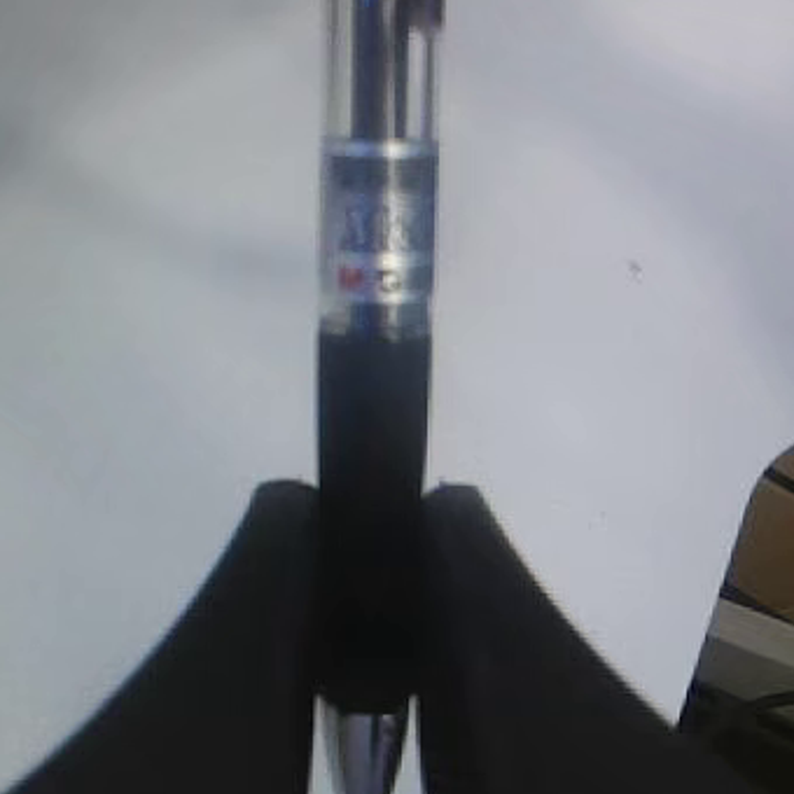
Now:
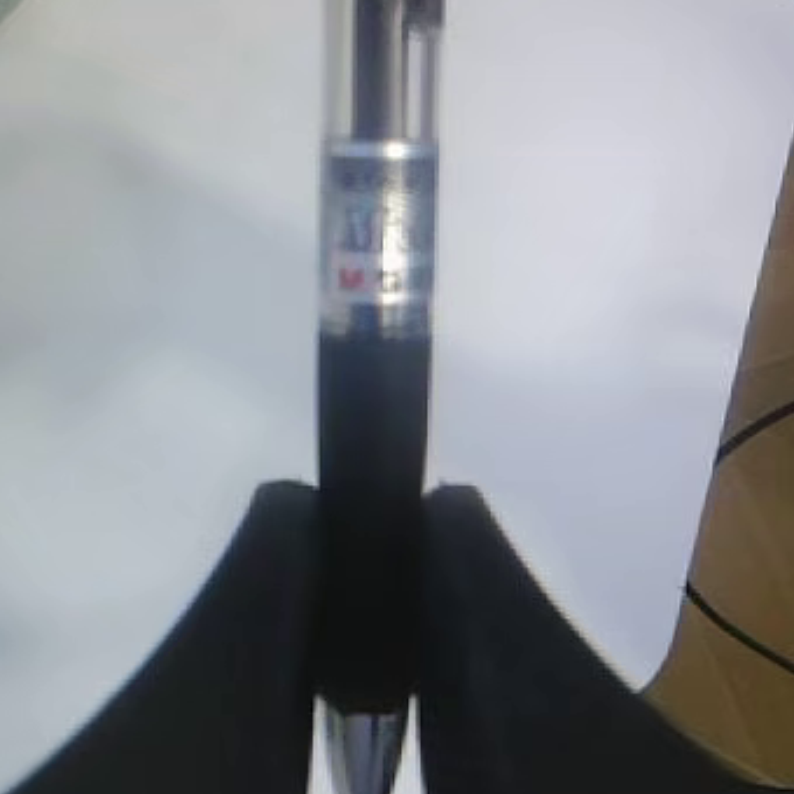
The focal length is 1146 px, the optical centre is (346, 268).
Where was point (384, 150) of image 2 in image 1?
moved
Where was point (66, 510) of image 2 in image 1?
[256, 237]
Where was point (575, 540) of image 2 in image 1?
[754, 284]
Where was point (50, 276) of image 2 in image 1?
[229, 12]
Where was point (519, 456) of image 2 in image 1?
[699, 200]
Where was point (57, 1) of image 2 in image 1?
out of view
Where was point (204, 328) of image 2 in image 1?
hidden
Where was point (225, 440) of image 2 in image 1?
hidden
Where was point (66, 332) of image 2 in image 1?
[247, 68]
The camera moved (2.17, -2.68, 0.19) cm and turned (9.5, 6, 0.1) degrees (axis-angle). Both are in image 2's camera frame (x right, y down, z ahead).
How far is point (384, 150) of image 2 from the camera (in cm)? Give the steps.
In image 1: it moved, so can't triangulate
Depth ≈ 9.9 cm
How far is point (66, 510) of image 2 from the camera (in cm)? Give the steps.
In image 1: (256, 237)
Lens distortion: small
Without the rotation = (256, 237) rotated by (-9.5, -6, -0.1) degrees = (132, 429)
Shift in y = 429 − 510 = -81 px
Pixels from centre = 429 − 268 = 161 px
Depth = (focal length × move down − pixels from centre × move ahead) ÷ shift = (1146 × (-2.68) − 161 × 0.19) ÷ (-81) = (-3071.28 − 30.59) ÷ (-81) = -3101.87 ÷ (-81) = 38.3 cm
